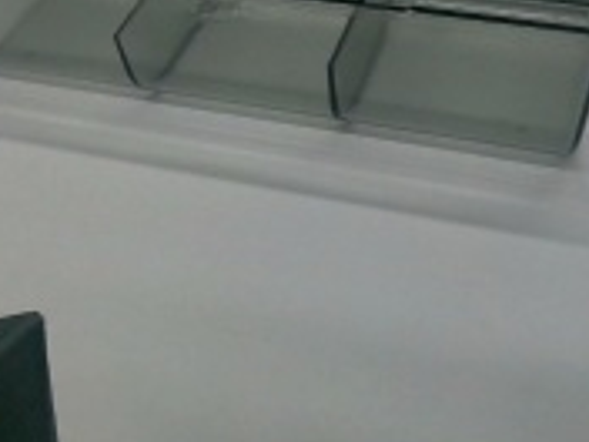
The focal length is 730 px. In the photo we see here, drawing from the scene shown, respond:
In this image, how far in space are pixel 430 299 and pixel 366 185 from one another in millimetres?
39

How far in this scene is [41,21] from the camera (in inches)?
8.20

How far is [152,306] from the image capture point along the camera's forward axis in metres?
0.171

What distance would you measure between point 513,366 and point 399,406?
0.026 metres

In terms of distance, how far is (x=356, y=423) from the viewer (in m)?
0.147

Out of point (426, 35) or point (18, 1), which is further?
point (18, 1)

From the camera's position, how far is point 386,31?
0.170 m

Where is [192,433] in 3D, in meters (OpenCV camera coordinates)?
(-0.021, 0.044, 0.149)

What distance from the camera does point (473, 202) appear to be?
182mm

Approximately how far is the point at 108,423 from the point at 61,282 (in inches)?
1.65

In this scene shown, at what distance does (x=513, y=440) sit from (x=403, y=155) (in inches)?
3.29

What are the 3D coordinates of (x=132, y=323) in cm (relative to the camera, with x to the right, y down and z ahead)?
(-3.7, 2.4, 16.9)

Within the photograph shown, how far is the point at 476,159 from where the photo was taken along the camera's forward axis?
0.192 meters

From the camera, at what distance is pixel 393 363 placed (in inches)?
6.10

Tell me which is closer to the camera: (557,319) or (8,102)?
(557,319)

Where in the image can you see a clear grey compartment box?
(299, 5)

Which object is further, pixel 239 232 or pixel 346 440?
pixel 239 232

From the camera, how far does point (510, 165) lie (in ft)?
0.621
